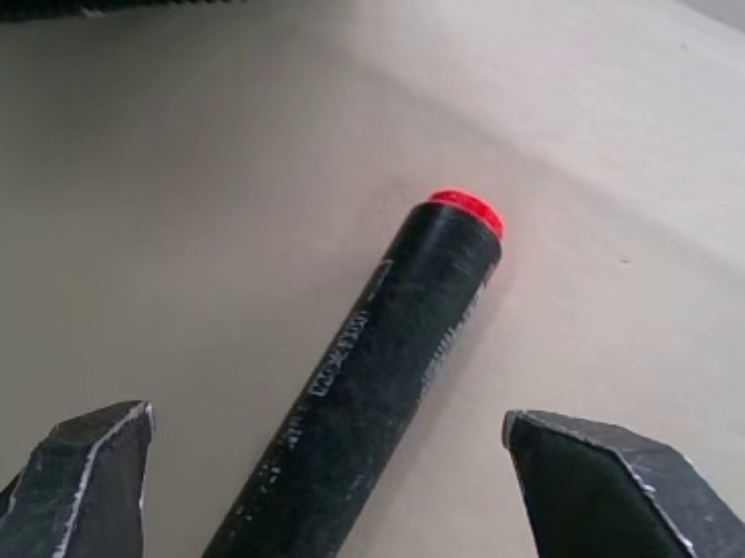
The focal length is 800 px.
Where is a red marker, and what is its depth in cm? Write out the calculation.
Pixel: (332, 463)
Opposite edges: (264, 454), (361, 508)
Size in the image = sqrt((361 - 264)^2 + (508 - 454)^2) = 111 px
Actual size ≈ 1.8 cm
Distance from the camera = focal length * actual size / size in the image = 800 * 1.8 / 111 = 13.0 cm
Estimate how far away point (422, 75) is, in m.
0.17
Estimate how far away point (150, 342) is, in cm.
14.4
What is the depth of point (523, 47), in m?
0.17
